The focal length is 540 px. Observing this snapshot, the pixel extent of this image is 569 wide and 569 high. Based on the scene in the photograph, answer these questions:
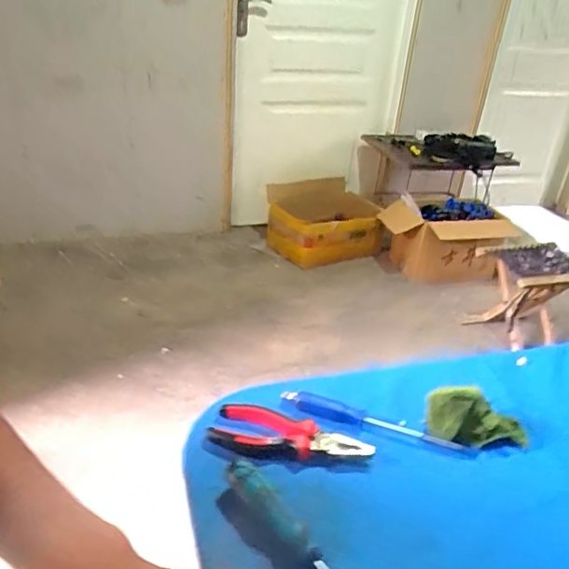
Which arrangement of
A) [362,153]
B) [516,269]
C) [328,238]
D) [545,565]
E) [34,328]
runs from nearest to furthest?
[545,565], [34,328], [516,269], [328,238], [362,153]

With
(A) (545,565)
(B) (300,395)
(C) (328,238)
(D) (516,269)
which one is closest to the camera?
(A) (545,565)

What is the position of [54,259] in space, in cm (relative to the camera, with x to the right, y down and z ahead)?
(-92.7, -10.0, 215.8)

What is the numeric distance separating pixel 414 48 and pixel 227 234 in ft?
3.600

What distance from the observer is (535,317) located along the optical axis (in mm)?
2000

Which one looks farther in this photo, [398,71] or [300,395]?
[398,71]

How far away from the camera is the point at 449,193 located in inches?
98.44

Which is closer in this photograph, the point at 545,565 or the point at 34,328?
the point at 545,565

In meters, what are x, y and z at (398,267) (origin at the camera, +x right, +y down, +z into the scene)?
(0.526, -0.079, 2.465)

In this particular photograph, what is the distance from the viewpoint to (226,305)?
204.1 cm

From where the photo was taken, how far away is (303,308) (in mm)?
2051

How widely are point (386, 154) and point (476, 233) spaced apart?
58.5 centimetres

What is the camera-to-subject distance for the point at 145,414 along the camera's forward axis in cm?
148.4

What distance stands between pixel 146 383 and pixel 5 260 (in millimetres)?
985

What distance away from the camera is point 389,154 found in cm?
242.6

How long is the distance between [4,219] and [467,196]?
2004 mm

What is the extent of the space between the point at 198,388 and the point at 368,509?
114.2 cm

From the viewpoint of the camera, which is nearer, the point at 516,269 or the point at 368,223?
the point at 516,269

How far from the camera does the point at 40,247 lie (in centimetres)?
221.0

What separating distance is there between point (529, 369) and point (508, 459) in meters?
0.178

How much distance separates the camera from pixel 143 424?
57.08 inches

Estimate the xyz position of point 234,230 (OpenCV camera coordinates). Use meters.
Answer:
(-0.231, -0.248, 2.481)

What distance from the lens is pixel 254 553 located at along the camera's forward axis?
0.441 metres
